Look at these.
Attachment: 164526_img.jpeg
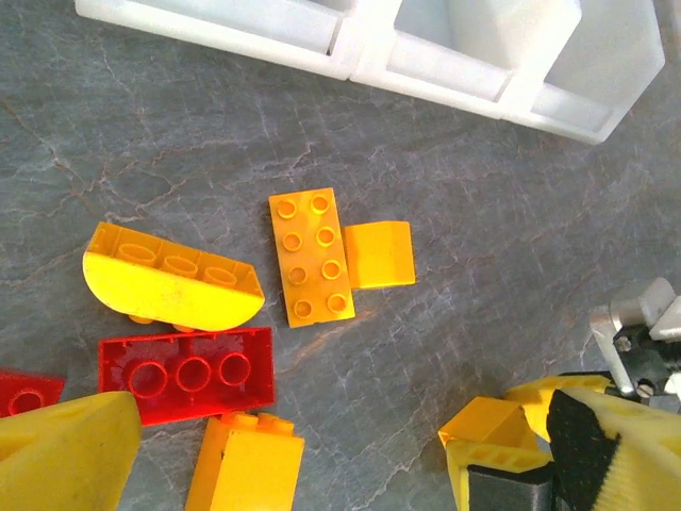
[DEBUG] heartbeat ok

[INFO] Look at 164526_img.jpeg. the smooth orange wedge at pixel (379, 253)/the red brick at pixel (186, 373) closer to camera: the red brick
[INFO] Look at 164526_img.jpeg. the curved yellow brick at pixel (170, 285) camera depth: 0.146 m
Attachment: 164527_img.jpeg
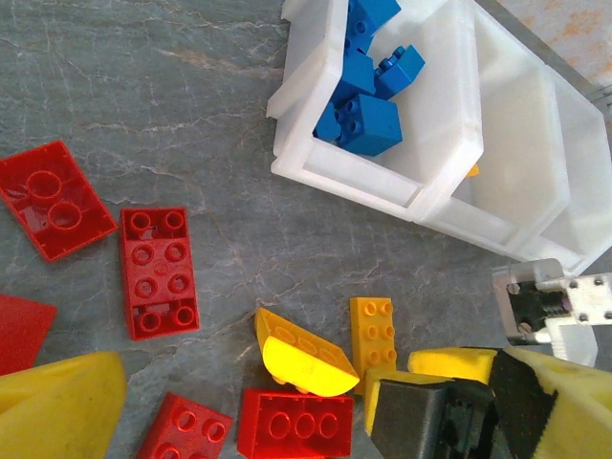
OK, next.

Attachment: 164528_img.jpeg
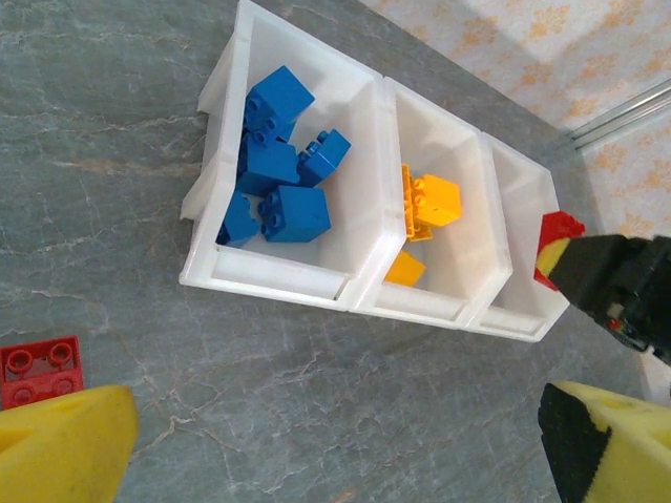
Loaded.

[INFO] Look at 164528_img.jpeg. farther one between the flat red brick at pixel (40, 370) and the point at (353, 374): the point at (353, 374)
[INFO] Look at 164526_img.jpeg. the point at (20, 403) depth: 0.132 m
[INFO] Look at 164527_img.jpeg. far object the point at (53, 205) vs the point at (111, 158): the point at (111, 158)
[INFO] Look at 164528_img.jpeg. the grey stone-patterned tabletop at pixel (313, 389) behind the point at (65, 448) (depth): 0.221 m
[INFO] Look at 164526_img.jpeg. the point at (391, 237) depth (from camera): 0.206 m
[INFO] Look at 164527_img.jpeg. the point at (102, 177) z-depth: 0.198 m
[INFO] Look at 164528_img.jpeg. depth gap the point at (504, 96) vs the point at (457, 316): 0.297 m
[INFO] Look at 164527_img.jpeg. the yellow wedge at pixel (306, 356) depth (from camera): 0.198 m
